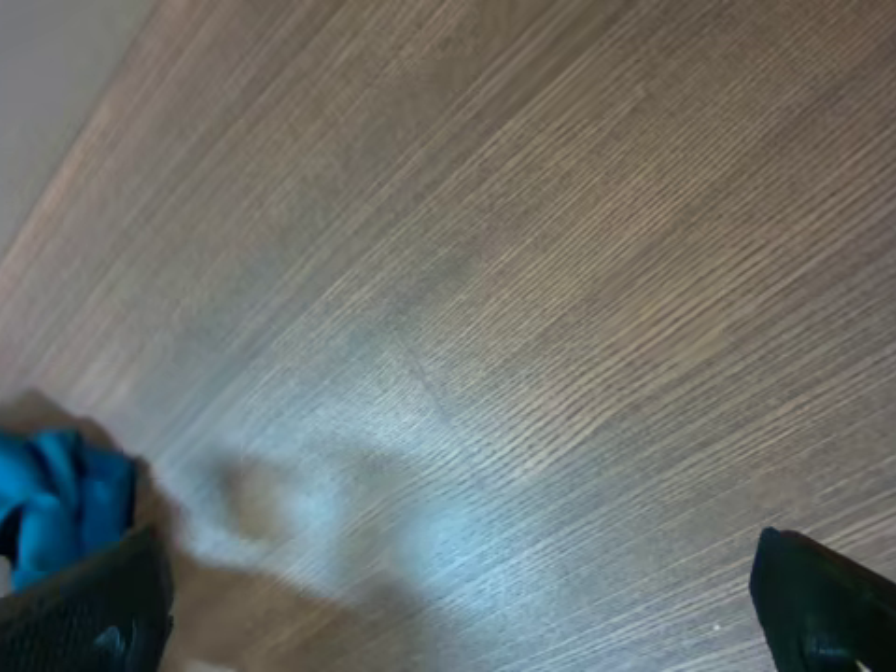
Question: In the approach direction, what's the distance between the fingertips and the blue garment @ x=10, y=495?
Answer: 9.5 inches

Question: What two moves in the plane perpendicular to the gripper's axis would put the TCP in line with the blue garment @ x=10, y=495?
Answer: 12.2 inches left / 7.5 inches down

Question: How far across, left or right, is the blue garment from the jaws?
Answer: 12.2 inches left

